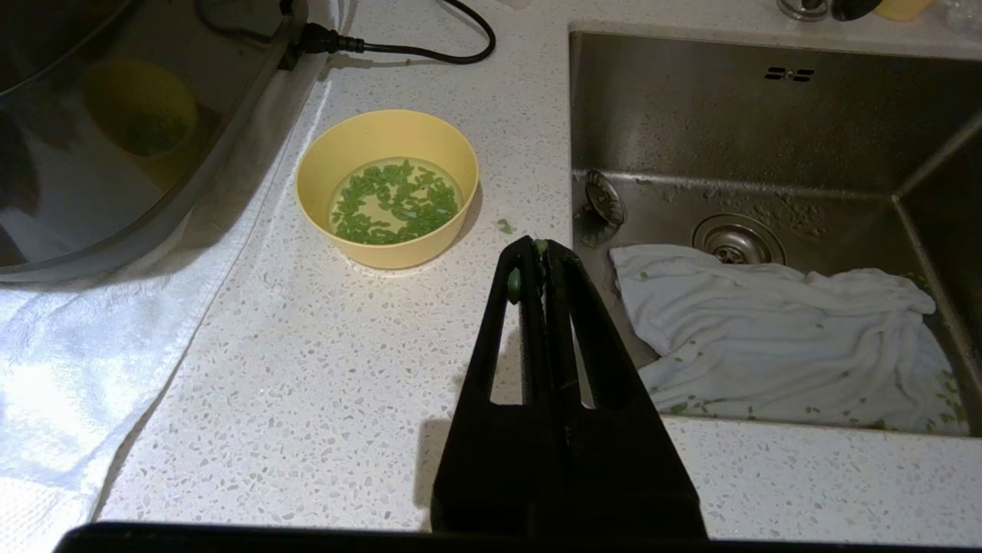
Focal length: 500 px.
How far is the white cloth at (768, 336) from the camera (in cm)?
48.6
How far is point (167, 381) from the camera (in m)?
0.316
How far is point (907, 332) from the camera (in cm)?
47.4
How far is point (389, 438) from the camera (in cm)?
28.9
